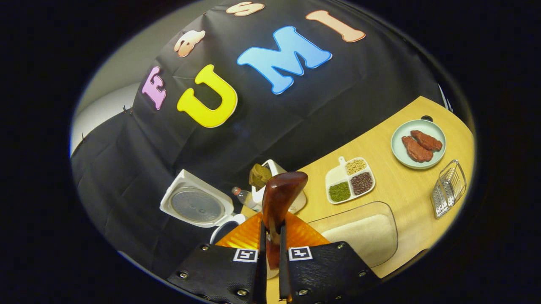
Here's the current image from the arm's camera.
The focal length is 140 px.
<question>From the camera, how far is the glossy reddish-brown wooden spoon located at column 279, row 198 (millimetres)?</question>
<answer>The glossy reddish-brown wooden spoon located at column 279, row 198 appears at a camera distance of 90 millimetres.</answer>
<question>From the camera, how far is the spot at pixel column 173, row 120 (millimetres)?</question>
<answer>The spot at pixel column 173, row 120 appears at a camera distance of 623 millimetres.</answer>
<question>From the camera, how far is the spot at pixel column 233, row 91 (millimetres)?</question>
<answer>The spot at pixel column 233, row 91 appears at a camera distance of 527 millimetres.</answer>
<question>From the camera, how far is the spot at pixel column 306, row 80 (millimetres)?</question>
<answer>The spot at pixel column 306, row 80 appears at a camera distance of 473 millimetres.</answer>
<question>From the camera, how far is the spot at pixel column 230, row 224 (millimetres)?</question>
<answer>The spot at pixel column 230, row 224 appears at a camera distance of 402 millimetres.</answer>
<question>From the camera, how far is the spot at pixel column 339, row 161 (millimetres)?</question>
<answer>The spot at pixel column 339, row 161 appears at a camera distance of 495 millimetres.</answer>
